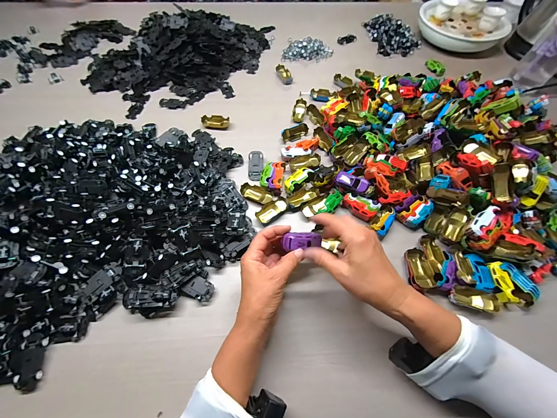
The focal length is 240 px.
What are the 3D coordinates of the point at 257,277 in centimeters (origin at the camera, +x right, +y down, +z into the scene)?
(-2.6, 8.6, 30.4)

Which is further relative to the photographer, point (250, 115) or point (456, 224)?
point (250, 115)

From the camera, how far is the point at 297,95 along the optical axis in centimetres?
62.0

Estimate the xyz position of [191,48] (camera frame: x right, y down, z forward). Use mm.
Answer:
(-220, -406, 612)

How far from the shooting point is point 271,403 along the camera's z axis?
0.916 feet

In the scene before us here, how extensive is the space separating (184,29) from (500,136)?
754mm

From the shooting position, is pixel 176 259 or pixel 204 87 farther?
pixel 204 87

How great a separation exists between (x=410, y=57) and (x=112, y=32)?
0.90 meters

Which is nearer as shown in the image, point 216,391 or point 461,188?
point 216,391

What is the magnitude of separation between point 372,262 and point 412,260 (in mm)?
170

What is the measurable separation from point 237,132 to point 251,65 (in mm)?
266

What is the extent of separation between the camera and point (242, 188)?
1.504ft

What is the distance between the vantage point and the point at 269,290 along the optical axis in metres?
0.29

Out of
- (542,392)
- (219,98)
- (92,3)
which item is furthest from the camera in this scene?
(92,3)

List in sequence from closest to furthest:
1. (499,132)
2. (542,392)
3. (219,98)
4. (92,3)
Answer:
(542,392) → (499,132) → (219,98) → (92,3)

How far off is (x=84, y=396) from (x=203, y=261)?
0.23m

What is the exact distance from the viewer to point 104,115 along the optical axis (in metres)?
0.56

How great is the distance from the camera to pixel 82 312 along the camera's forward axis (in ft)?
1.20

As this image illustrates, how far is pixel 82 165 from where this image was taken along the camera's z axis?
43.9 centimetres

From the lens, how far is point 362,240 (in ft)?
0.94

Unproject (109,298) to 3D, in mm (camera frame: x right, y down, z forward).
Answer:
(-257, 135, 366)

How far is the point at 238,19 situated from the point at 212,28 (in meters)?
0.24

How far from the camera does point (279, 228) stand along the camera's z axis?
34.8 cm
